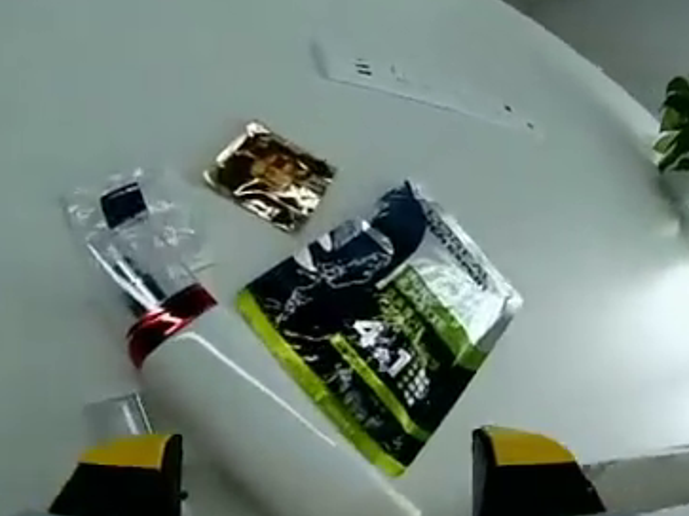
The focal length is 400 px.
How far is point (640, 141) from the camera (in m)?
0.771
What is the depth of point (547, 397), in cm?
22.8
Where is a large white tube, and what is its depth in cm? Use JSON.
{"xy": [268, 433], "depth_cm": 12.4}
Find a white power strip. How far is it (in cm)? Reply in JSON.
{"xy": [424, 90], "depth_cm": 35.0}
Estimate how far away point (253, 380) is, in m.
0.132
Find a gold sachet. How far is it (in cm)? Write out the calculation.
Pixel: (268, 173)
Edges: (225, 149), (318, 204)
Apparent size = √((318 - 225)² + (204 - 149)²) = 108 px
Physical size ≈ 6.3 cm
Depth = focal length × physical size / apparent size = 400 × 6.3 / 108 = 23.3 cm
